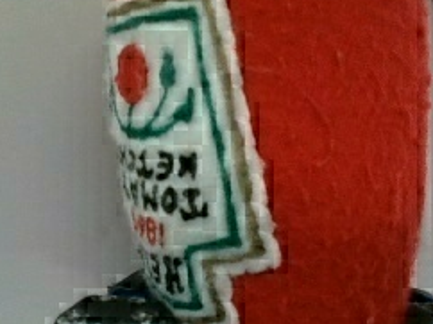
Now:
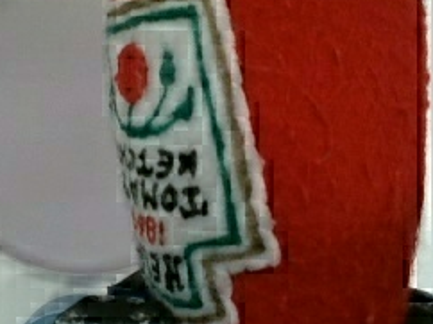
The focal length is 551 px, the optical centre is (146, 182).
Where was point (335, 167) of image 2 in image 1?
moved
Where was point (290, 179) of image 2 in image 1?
moved
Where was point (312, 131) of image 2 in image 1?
moved
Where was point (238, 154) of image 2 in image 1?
moved
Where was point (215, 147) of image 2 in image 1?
moved
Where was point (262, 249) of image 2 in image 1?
moved
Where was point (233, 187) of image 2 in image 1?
moved
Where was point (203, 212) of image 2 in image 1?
moved
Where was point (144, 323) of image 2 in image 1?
on the gripper
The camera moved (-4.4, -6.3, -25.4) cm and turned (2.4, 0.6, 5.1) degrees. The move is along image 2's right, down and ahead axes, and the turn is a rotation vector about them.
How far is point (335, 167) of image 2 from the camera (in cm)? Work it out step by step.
In image 1: it moved, so can't triangulate
Depth by eye ~ 10.7 cm
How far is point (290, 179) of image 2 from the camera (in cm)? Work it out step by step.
In image 1: it moved, so can't triangulate
Depth by eye ~ 10.6 cm
